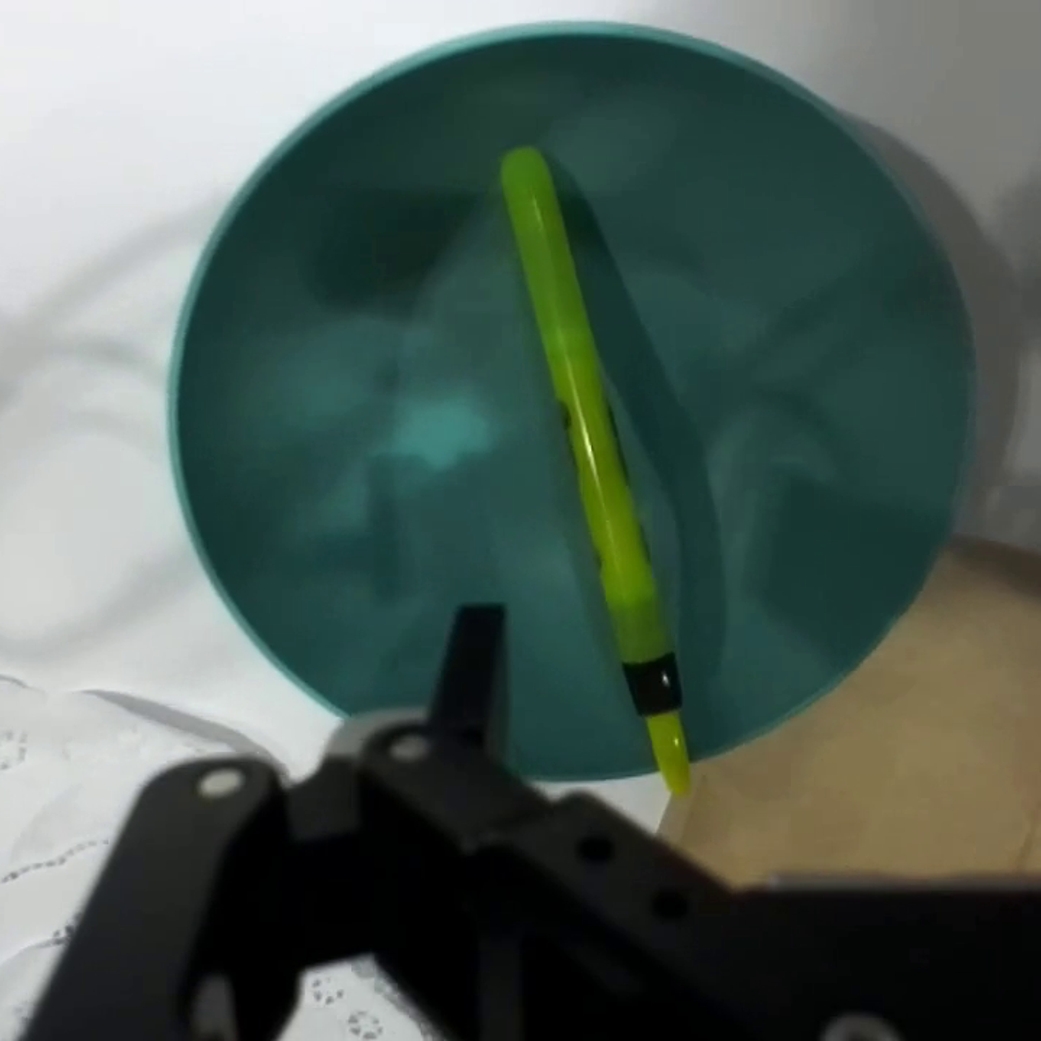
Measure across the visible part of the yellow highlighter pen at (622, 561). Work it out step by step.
True span ~ 16.2 cm
Opposite edges: (516, 148), (682, 793)
Span in pixels = sqrt((682 - 516)**2 + (793 - 148)**2) = 666 px
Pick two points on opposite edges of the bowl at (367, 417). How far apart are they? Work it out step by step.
True span ~ 16.9 cm
Opposite edges: (198, 268), (952, 521)
Span in pixels = sqrt((952 - 198)**2 + (521 - 268)**2) = 795 px
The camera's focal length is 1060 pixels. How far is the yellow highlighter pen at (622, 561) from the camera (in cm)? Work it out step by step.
Distance = focal length * true span / span in pixels = 1060 * 16.2 / 666 = 25.8 cm
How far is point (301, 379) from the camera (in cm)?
24.8
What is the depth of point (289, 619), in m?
0.242
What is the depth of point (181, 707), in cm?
31.8
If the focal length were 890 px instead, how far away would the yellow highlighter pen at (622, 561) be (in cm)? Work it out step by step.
Distance = focal length * true span / span in pixels = 890 * 16.2 / 666 = 21.6 cm
